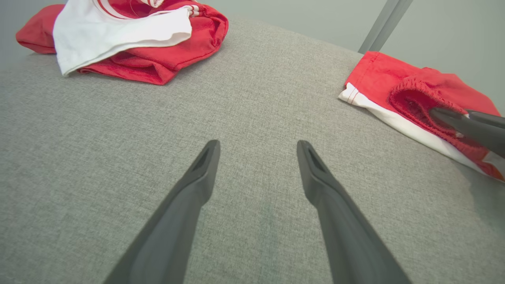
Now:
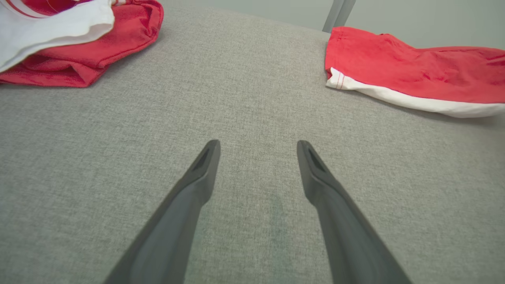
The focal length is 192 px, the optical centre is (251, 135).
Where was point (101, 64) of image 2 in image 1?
[178, 67]
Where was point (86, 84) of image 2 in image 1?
[163, 82]
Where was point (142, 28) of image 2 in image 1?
[210, 38]
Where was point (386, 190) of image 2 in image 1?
[423, 213]
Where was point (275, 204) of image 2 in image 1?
hidden
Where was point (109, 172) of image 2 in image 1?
[184, 161]
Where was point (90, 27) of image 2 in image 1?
[173, 34]
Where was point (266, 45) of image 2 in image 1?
[313, 63]
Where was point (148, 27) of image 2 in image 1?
[214, 37]
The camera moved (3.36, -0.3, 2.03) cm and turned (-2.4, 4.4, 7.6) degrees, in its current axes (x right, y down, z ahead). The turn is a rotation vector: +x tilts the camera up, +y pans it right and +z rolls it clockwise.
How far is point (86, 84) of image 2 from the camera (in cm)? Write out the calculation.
In image 1: (163, 82)
Lens distortion: too large to triangulate
Depth by eye ≈ 16.1 cm
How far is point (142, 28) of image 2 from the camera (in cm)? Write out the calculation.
In image 1: (210, 38)
Lens distortion: small
Corrected for the turn = (210, 38) rotated by (2.4, -4.4, -7.6) degrees = (180, 33)
Shift in x = 180 − 142 = 38 px
Pixels from centre = 180 − 251 = -71 px
Depth = (focal length × move right − pixels from centre × move ahead) / shift = (192 × 3.36 − (-71) × 2.03) / 38 = (645.12 − (-144.13)) / 38 = 789.25 / 38 = 20.8 cm
